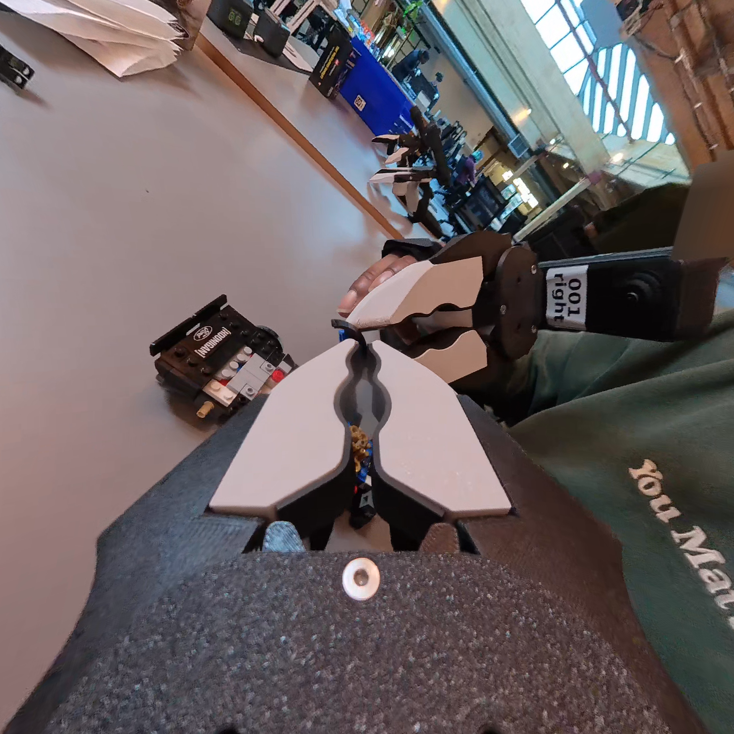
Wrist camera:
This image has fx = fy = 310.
[request] From where this photo was taken, how far away is the desk at x=119, y=198? [millimetres] Answer in a sentence.
[reply] The desk at x=119, y=198 is at a depth of 220 mm.
[request] Find the distance between the part-built car at x=222, y=365 and the camera. [millimetres] Answer in a sentence.
[reply] The camera is separated from the part-built car at x=222, y=365 by 173 mm.
[request] Estimate depth: pixel x=340, y=538. [millimetres] Answer in a sentence.
[reply] Pixel x=340, y=538 has a depth from the camera of 194 mm.
[request] Camera-wise, pixel x=626, y=623 or pixel x=19, y=524, which is closer? Answer in a sentence.
[reply] Pixel x=626, y=623 and pixel x=19, y=524 differ in depth, and the closer of them is pixel x=626, y=623.
[request] Is it pixel x=665, y=158 or pixel x=211, y=256 that's farther from the camera? Answer in a sentence.
[reply] Of pixel x=665, y=158 and pixel x=211, y=256, the more distant from the viewpoint is pixel x=665, y=158.
